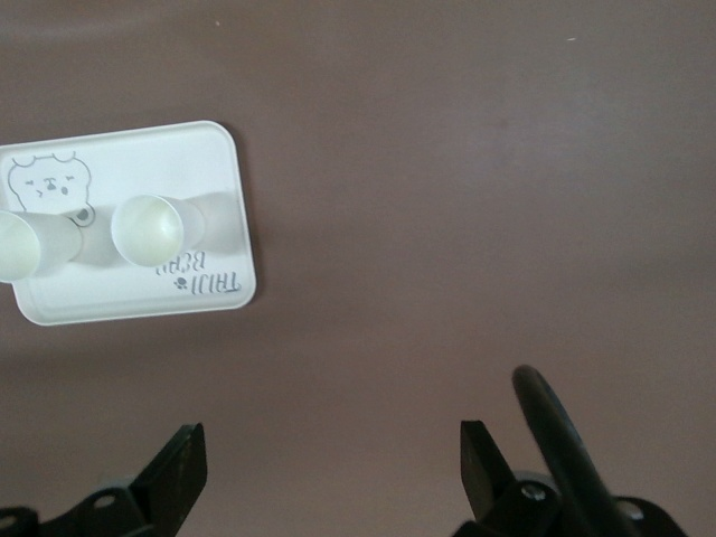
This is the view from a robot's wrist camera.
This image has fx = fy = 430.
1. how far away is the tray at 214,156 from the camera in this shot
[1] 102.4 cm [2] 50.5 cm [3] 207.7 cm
2
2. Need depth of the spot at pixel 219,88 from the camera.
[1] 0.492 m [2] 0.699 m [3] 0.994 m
1
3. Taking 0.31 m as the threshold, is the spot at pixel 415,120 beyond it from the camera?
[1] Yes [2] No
1
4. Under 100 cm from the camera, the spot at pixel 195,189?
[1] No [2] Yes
2
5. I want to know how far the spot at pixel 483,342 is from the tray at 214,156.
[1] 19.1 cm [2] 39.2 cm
2
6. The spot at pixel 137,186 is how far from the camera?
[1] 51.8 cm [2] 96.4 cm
1
